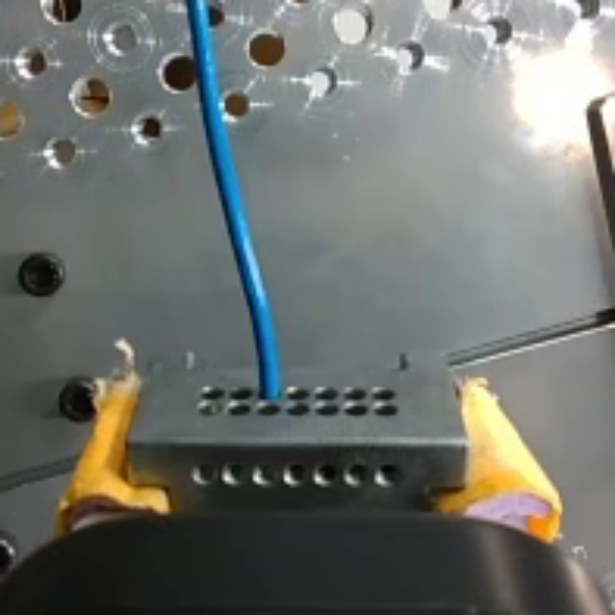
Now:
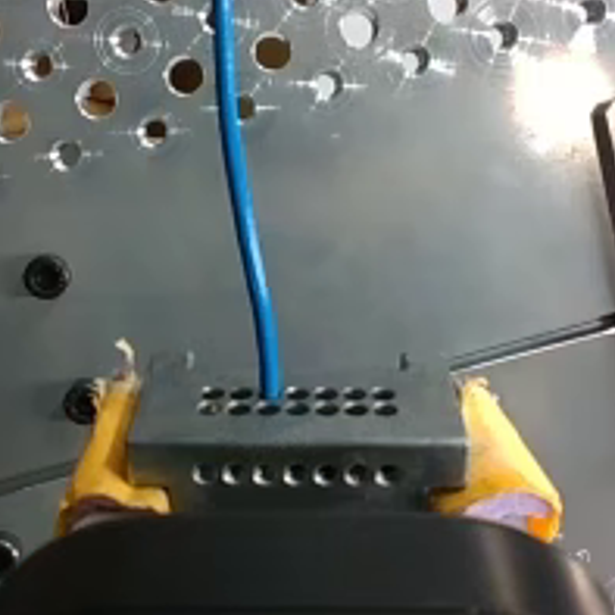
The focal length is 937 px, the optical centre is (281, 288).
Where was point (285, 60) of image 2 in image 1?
[279, 57]
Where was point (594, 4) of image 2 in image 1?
[589, 0]
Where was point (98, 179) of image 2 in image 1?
[93, 177]
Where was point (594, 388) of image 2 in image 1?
[590, 384]
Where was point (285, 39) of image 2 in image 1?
[279, 35]
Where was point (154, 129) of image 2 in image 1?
[148, 126]
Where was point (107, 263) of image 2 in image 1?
[102, 261]
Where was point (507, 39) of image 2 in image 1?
[501, 35]
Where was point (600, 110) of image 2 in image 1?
[595, 106]
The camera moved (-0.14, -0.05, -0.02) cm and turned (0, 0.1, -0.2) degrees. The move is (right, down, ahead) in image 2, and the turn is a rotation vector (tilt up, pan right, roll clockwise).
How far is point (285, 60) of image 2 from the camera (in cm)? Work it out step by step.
Same point in image 1: (279, 57)
Lens distortion: small
With the camera's turn undone = (279, 57) rotated by (0, -0.1, 0.2) degrees = (278, 57)
Disparity in x = 278 - 285 = -7 px, too small to triangulate
Estimated depth: about 20.7 cm
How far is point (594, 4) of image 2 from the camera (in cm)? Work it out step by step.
Same point in image 1: (589, 0)
Lens distortion: small
With the camera's turn undone = (589, 0) rotated by (0, -0.1, 0.2) degrees = (588, 1)
Disparity in x = 588 - 594 = -6 px, too small to triangulate
Estimated depth: about 20.9 cm
